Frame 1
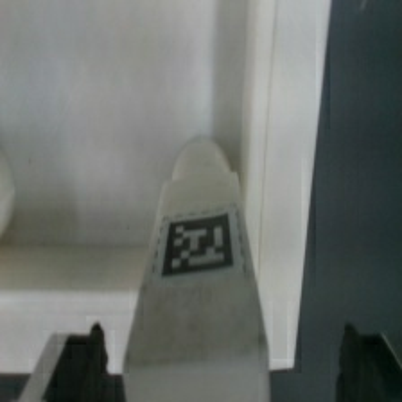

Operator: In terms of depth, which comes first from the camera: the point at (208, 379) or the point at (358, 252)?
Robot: The point at (208, 379) is nearer the lens.
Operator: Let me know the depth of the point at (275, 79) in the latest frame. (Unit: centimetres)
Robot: Approximately 11.5 centimetres.
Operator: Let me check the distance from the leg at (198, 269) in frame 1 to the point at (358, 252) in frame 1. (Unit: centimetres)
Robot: 12.1 centimetres
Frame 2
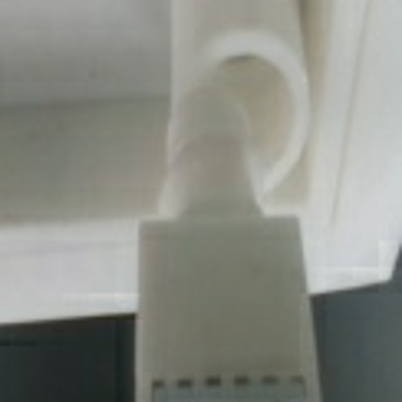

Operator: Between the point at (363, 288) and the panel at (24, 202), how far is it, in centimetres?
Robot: About 13.1 centimetres, straight-line.
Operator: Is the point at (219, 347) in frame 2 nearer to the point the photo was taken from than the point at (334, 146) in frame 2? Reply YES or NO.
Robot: YES
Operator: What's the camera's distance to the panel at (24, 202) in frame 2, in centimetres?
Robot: 14.3 centimetres from the camera.
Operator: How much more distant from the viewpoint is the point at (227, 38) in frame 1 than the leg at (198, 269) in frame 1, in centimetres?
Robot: 5.4 centimetres, approximately.
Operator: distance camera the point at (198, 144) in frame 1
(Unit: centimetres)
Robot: 13.9 centimetres from the camera.
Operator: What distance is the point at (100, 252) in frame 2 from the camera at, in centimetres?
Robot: 14.5 centimetres or so.
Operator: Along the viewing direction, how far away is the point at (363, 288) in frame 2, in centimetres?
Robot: Its depth is about 20.6 centimetres.
